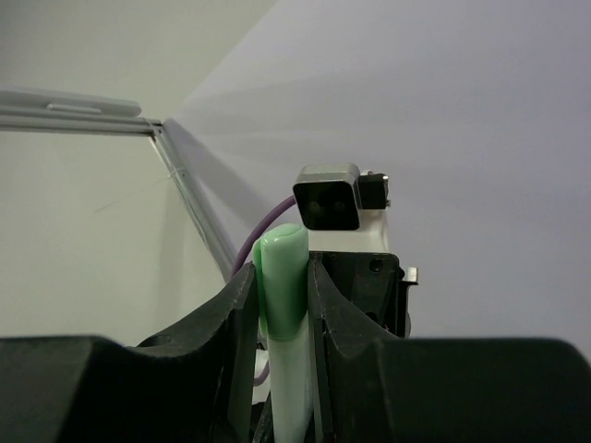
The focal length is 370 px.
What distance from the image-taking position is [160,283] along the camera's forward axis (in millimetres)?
847

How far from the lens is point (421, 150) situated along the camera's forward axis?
56.6cm

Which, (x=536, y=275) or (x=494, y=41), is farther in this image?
(x=536, y=275)

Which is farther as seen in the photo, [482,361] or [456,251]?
[456,251]

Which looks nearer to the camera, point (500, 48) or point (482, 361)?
point (482, 361)

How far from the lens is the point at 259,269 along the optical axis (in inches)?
5.40

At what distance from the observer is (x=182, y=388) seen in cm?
5.1

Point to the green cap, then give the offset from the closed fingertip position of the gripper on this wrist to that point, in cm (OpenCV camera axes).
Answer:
[282, 262], offset (0.0, -0.5, -1.6)

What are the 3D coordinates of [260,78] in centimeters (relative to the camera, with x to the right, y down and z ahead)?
(-6.4, -25.6, 64.0)

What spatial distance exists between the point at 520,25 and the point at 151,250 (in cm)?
77.0

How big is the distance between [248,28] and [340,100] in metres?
0.19

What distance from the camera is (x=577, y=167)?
486 mm

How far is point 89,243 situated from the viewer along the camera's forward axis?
0.84m

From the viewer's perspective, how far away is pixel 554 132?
0.49 metres

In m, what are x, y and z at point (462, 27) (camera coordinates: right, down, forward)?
(0.230, -0.275, 0.504)

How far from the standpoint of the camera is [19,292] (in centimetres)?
97.9

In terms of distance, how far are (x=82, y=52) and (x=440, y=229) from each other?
809mm

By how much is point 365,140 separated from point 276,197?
0.19m
